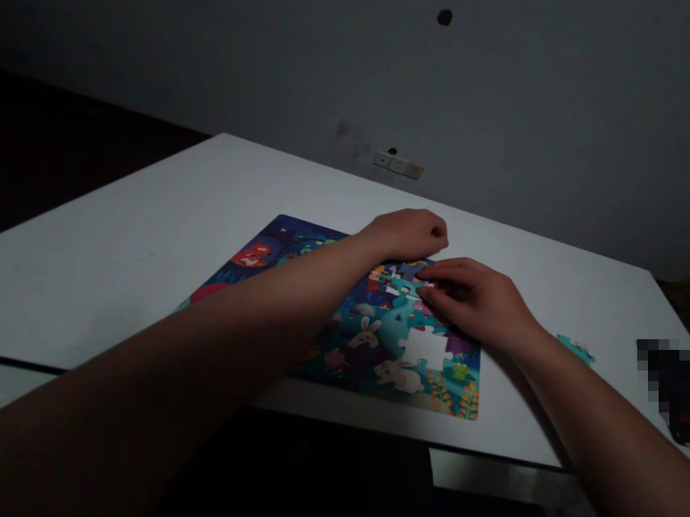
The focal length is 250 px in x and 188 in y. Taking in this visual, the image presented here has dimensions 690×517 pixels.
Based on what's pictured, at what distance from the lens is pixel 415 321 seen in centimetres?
28.0

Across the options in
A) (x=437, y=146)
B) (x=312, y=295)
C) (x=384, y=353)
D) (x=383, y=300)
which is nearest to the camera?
(x=312, y=295)

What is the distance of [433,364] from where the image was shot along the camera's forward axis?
9.77 inches

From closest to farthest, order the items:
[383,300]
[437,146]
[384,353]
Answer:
[384,353] < [383,300] < [437,146]

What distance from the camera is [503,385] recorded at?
23.9 centimetres

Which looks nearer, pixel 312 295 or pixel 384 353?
pixel 312 295

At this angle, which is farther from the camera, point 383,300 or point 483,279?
point 383,300

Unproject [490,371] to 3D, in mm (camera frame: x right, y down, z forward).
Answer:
(159, 165, 249)

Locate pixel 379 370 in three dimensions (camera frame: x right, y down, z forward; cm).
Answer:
(3.3, 14.4, 23.8)

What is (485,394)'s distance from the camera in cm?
23.2

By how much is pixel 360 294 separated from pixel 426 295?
0.257 feet

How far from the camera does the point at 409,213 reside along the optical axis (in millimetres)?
319

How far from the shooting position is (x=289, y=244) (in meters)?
0.333

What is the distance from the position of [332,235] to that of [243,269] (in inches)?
4.83

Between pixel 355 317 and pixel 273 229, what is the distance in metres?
0.182

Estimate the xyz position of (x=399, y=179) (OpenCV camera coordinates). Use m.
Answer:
(0.281, -0.533, 1.300)

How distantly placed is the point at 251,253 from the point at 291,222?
82 millimetres

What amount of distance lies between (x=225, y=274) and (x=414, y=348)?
22.5 cm

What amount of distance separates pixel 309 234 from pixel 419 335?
215 millimetres

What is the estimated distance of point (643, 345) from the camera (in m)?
0.330

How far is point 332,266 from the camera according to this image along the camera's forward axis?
24.1 centimetres

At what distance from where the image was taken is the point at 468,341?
0.269m
